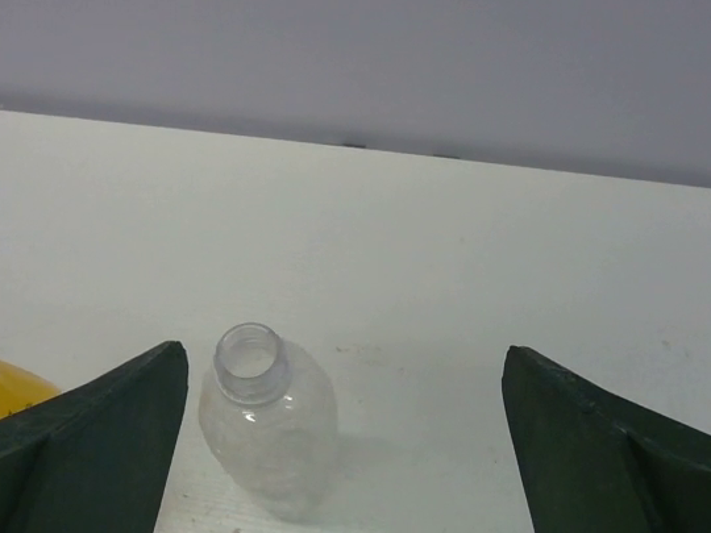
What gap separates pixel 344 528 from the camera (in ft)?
1.230

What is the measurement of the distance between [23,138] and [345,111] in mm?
310

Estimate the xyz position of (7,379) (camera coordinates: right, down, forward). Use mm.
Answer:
(-161, 52, 261)

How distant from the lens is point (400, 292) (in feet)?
1.540

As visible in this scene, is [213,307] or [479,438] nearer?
[479,438]

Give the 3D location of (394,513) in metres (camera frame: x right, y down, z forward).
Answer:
(0.026, 0.167, 0.380)

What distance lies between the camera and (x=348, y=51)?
466 mm

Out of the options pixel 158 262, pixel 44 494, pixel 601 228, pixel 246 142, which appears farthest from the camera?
pixel 246 142

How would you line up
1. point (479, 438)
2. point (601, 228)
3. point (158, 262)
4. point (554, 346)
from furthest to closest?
point (601, 228), point (158, 262), point (554, 346), point (479, 438)

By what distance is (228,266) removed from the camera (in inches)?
18.82

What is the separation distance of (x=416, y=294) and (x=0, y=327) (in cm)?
33.0

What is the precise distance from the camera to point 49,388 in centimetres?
29.8

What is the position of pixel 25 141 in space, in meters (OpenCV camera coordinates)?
(-0.314, -0.119, 0.543)

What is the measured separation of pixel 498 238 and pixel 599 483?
423mm

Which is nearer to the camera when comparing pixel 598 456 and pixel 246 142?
pixel 598 456

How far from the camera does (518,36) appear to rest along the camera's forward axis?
1.422 ft

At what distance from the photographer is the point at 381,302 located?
0.465 metres

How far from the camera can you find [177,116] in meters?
0.555

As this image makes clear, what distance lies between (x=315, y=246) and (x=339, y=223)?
1.27 inches

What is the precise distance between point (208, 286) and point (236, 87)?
182 mm

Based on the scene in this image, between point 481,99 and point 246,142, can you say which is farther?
point 246,142

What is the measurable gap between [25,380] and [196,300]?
190 mm

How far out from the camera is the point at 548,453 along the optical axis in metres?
0.114
